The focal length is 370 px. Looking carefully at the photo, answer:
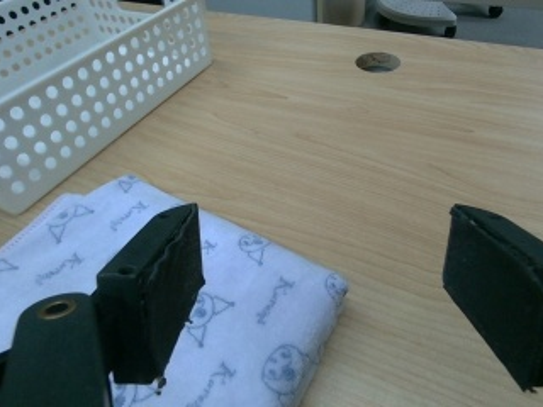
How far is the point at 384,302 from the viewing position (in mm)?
208

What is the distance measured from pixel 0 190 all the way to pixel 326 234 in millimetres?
234

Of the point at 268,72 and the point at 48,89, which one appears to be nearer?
the point at 48,89

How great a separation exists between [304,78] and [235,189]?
0.176m

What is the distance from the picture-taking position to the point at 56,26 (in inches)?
18.19

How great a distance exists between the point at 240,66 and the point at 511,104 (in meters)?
0.285

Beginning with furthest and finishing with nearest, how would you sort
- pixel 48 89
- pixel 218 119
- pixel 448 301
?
pixel 218 119
pixel 48 89
pixel 448 301

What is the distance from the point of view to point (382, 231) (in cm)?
24.3

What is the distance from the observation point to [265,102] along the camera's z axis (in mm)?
369

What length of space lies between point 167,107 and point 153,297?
0.344 m

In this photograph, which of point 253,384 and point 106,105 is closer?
point 253,384

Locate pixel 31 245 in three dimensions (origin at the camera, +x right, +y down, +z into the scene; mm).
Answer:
(-144, 25, 228)

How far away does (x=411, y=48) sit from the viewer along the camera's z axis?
1.381 feet

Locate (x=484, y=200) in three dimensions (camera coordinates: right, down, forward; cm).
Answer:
(15.0, -0.2, 25.1)

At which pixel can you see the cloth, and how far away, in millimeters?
[272, 297], 187 millimeters

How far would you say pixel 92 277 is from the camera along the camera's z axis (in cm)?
21.2

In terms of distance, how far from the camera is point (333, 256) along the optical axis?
234 mm

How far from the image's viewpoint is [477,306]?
0.267 ft
